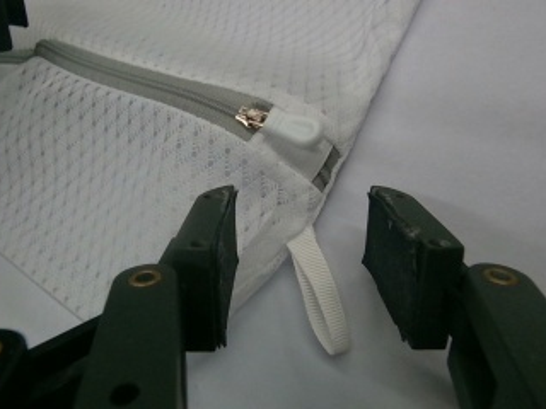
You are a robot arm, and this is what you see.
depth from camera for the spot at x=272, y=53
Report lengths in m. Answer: The camera is 0.158m from the spot at x=272, y=53.
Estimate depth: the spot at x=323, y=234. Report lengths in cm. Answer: I'd estimate 10.9cm.
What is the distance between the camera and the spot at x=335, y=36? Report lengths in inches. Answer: That's 6.2in.
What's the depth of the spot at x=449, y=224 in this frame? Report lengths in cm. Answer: That's 10.8cm.
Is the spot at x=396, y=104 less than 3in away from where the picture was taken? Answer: nope
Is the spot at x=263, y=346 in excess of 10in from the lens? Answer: nope
